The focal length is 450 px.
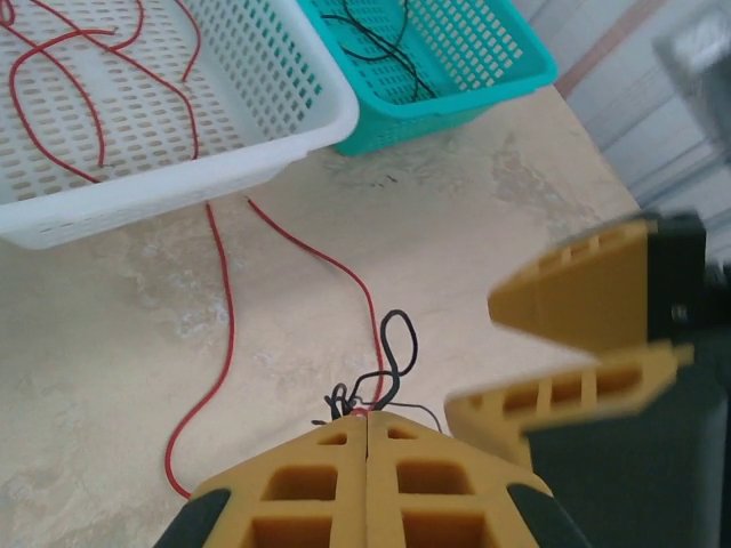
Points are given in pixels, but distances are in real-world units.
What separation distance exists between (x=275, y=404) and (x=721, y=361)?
27.4 centimetres

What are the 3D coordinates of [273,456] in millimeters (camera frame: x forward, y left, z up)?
(73, 14, -30)

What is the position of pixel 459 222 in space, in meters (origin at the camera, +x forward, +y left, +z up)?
(0.460, -0.102, 0.051)

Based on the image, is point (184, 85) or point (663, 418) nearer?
point (663, 418)

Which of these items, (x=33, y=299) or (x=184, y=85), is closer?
(x=33, y=299)

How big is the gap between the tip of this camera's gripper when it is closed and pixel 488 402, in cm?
4.2

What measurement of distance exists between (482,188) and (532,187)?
0.08 metres

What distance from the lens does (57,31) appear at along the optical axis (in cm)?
36.0

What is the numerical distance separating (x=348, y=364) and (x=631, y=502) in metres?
0.27

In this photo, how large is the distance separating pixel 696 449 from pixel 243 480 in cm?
7.8

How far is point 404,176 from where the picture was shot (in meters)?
0.46

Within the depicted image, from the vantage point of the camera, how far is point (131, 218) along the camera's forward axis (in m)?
0.31

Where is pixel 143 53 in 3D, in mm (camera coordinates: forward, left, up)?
(384, 190, 190)

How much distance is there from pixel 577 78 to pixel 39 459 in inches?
31.34

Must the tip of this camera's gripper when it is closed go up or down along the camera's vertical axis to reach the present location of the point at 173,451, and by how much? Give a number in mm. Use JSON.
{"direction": "down", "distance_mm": 80}

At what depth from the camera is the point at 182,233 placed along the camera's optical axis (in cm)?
33.9

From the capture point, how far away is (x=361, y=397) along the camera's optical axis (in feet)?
1.12

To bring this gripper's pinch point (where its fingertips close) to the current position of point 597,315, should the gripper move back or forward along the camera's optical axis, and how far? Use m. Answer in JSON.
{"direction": "forward", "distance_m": 0.074}

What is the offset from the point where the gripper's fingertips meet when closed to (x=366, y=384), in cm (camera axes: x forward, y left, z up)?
(25.5, -0.3, -5.4)

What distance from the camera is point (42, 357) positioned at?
0.27m

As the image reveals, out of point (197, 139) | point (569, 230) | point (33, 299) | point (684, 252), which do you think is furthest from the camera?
point (569, 230)

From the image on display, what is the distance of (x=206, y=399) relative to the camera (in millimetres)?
298

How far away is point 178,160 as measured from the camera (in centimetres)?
35.6

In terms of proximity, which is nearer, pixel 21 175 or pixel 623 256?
pixel 623 256

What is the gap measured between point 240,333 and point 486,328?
0.23 metres

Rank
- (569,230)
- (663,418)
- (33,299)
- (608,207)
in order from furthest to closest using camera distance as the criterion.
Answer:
(608,207), (569,230), (33,299), (663,418)

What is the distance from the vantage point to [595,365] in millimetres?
107
